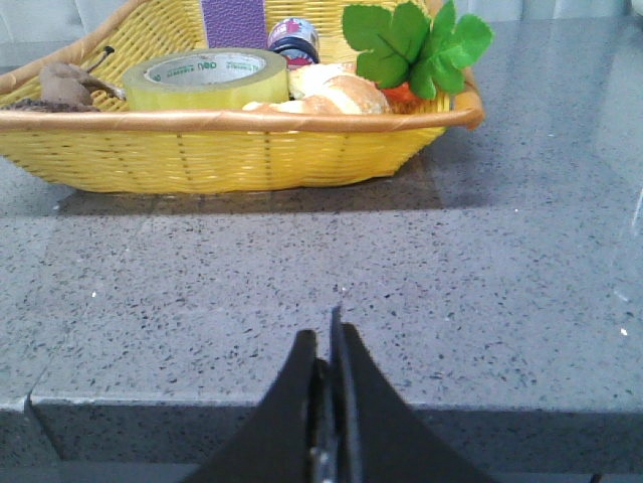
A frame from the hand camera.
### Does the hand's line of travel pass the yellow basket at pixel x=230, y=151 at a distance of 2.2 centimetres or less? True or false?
false

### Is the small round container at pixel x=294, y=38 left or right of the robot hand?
left

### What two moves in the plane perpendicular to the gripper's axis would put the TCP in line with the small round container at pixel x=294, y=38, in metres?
0.025 metres left, 0.075 metres up

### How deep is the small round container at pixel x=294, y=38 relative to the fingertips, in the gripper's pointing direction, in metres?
0.349 metres

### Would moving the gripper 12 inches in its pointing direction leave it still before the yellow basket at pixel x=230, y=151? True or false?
false

